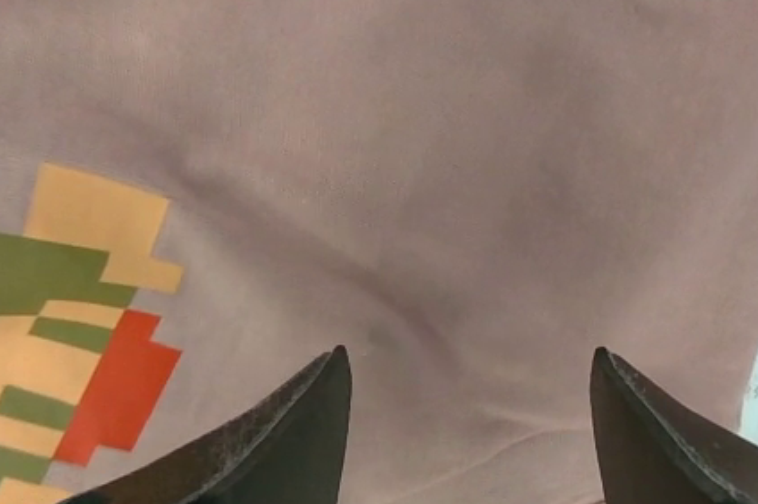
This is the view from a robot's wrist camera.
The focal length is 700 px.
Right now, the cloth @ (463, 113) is 2.2 inches from the gripper tips.
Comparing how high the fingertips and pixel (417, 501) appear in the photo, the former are higher.
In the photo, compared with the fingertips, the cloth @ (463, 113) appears higher.
